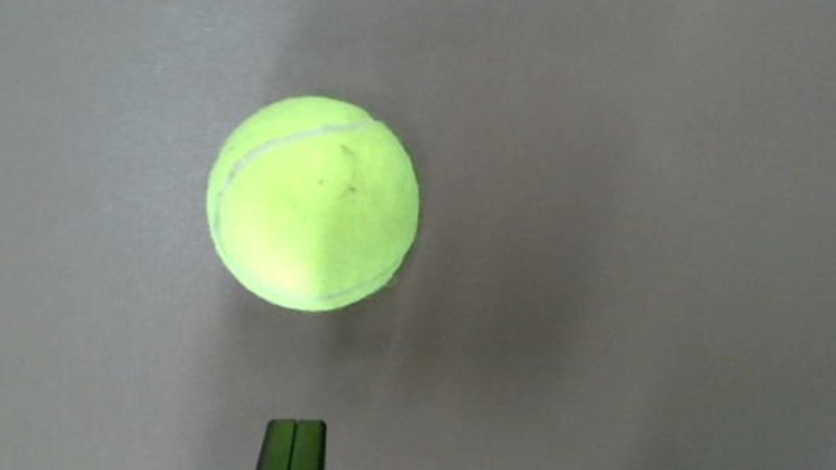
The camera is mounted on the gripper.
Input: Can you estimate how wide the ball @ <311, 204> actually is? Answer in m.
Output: 0.063 m
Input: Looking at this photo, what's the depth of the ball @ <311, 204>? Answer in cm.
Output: 16.7 cm
